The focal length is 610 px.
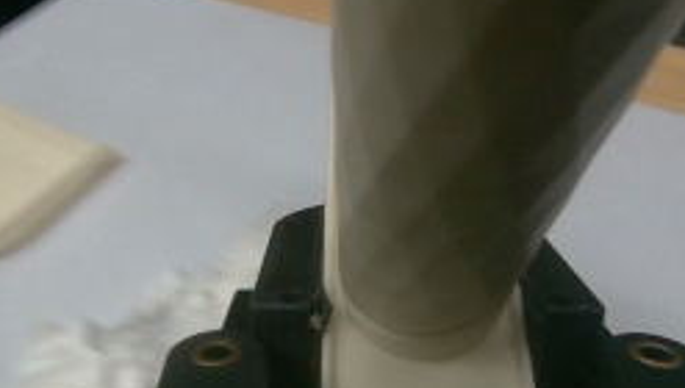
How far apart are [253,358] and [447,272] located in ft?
0.084

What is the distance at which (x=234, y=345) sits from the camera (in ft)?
0.242

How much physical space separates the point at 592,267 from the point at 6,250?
29.9 centimetres

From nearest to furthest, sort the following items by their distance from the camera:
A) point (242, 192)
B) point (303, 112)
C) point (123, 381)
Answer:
point (123, 381)
point (242, 192)
point (303, 112)

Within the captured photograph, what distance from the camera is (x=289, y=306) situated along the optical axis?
79 mm

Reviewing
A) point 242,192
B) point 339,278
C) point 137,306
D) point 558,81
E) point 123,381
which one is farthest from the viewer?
point 242,192

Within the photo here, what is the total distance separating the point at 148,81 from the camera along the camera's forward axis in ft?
1.370

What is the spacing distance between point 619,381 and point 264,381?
39mm

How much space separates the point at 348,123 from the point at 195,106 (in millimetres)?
353

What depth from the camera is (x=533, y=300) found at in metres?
0.082

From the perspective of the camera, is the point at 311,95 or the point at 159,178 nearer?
the point at 159,178

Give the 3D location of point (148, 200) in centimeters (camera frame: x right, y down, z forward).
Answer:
(-10.8, 0.4, 33.6)

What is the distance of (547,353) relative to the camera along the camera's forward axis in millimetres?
78

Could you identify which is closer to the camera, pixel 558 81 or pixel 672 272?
pixel 558 81

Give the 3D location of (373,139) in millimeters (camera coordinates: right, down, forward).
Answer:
(3, -5, 52)

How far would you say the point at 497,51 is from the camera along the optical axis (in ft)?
0.132

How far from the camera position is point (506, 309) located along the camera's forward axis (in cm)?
8.3

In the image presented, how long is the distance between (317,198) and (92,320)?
0.127 m

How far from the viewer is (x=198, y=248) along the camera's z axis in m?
0.307

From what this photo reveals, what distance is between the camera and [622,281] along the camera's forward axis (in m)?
0.268

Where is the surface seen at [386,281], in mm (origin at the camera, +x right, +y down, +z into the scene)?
(5, 10, 68)

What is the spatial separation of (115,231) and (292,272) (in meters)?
0.261
